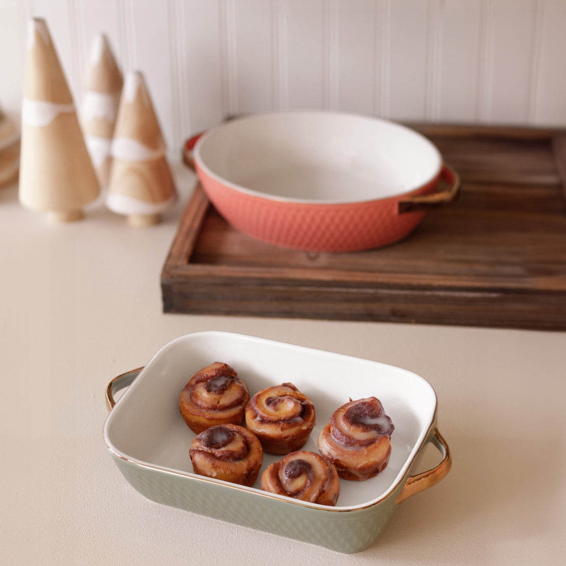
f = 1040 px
From the viewpoint of this photo, the rectangular ceramic baking dish @ (265, 366) is 0.96 meters away.
Looking through the camera, the glazed cinnamon roll @ (358, 440) is about 0.87 meters away.
The depth of the tallest wooden cone tree @ (51, 137) is 1.25 meters.
In the real scene, the tallest wooden cone tree @ (51, 137) and the salmon oval baking dish @ (320, 179) are separated by 0.34 meters, point to point.
